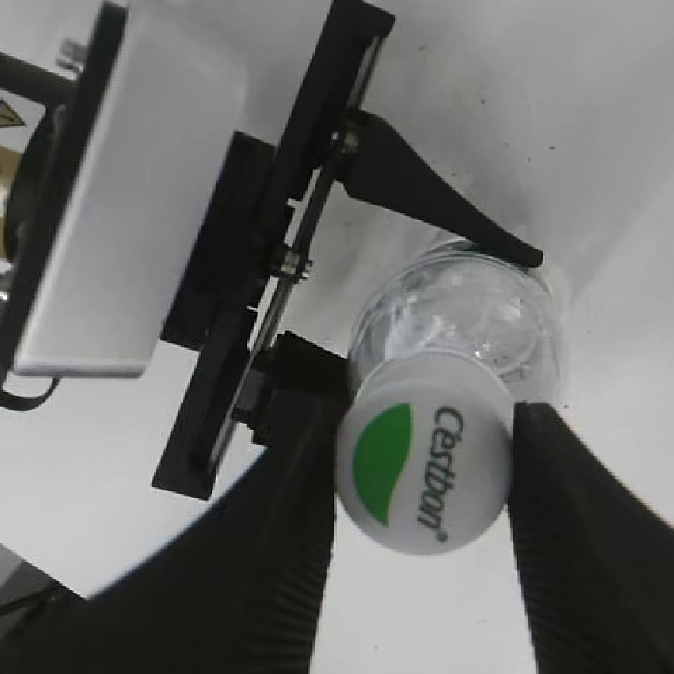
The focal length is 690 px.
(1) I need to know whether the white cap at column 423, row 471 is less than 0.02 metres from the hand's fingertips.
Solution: yes
